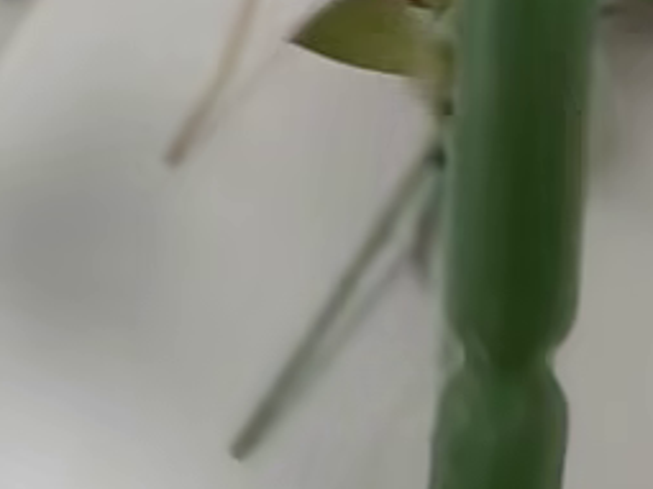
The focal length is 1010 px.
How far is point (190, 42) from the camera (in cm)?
54.3
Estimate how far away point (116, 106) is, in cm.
56.6
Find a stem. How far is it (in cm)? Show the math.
Pixel: (282, 390)
Edge pixels: (238, 458), (439, 146)
Size in pixels = √((439 − 238)² + (458 − 146)²) = 371 px
Real size ≈ 15.5 cm
Depth = focal length × real size / size in pixels = 1010 × 15.5 / 371 = 42.2 cm
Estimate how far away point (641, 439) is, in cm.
31.5
